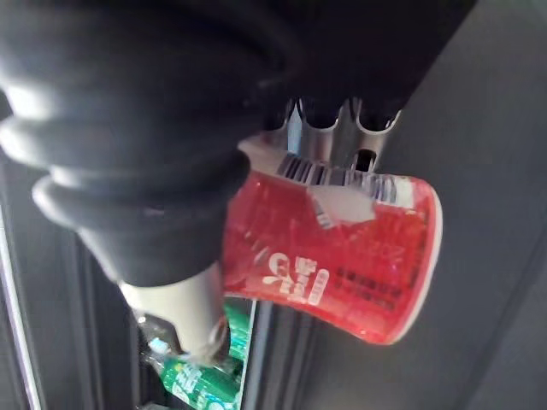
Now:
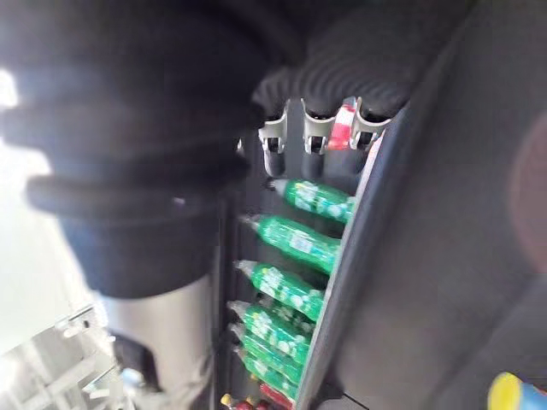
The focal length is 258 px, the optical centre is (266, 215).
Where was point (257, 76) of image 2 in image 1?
on the gripper
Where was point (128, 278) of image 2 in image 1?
on the gripper
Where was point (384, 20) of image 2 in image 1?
on the gripper
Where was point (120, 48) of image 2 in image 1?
on the gripper
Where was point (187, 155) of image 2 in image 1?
on the gripper
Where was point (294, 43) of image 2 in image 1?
on the gripper
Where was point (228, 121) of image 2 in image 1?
on the gripper
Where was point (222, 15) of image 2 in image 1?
on the gripper
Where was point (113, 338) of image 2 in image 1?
on the gripper
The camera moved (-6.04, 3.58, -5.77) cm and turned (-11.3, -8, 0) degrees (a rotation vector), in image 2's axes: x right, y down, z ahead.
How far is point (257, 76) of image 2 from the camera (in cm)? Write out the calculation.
Match in image 1: it moves with the camera, so can't triangulate
Estimated depth ≈ 5.4 cm
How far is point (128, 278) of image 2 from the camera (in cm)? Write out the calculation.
Match in image 1: it moves with the camera, so can't triangulate
Estimated depth ≈ 5.9 cm
